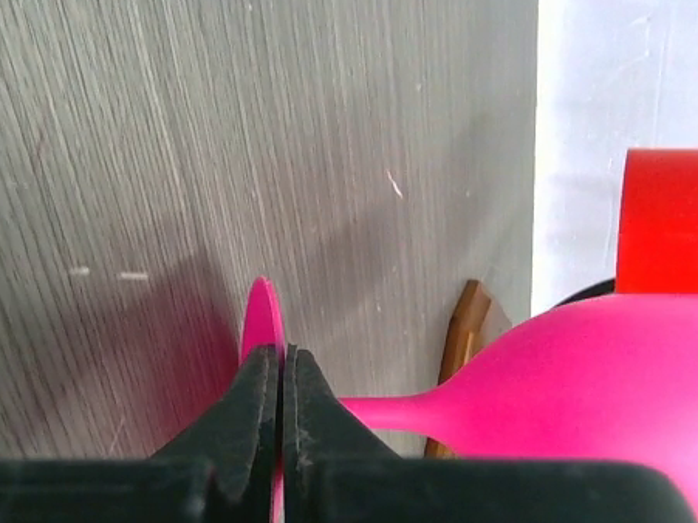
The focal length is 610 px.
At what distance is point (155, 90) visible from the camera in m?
0.158

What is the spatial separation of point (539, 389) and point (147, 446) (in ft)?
0.366

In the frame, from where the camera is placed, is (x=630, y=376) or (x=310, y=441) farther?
(x=630, y=376)

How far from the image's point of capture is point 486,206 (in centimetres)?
46.4

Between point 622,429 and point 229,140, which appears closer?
point 622,429

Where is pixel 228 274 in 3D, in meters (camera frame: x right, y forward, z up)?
(-0.039, 0.193, -0.004)

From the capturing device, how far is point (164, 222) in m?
0.165

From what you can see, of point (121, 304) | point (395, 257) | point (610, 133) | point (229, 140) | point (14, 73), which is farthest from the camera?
point (610, 133)

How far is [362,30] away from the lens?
0.855 feet

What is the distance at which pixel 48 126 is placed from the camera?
0.131 m

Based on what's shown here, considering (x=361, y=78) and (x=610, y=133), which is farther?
(x=610, y=133)

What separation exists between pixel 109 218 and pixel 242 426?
3.16 inches

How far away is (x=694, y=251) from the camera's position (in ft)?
0.989

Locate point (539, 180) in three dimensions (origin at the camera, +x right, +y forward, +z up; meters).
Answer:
(0.187, 0.626, 0.080)

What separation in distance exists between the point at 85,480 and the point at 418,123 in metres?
0.310

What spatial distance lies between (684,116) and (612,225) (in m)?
0.114

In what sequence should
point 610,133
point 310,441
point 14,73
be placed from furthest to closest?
1. point 610,133
2. point 14,73
3. point 310,441

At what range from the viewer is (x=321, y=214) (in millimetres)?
243

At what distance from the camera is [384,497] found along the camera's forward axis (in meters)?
0.033

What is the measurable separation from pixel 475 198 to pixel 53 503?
1.385ft

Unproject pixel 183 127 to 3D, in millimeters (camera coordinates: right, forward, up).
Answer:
(-47, 169, 38)

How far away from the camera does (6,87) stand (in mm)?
121

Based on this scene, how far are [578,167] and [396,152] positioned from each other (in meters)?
0.364
